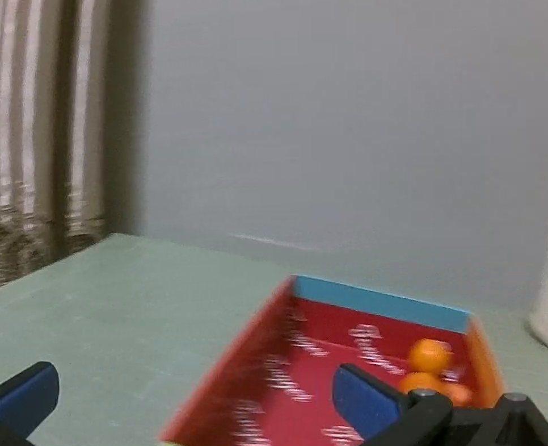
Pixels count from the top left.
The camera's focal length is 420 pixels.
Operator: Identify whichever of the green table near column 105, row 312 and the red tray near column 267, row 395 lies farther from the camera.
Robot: the green table
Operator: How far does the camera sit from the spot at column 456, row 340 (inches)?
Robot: approx. 13.0 in
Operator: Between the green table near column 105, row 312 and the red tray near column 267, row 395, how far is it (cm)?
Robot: approx. 18.2 cm
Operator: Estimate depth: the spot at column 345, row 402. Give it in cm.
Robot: approx. 12.8 cm
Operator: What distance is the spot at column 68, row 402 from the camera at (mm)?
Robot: approx. 235 mm
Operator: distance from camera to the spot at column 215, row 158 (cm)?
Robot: approx. 62.6 cm
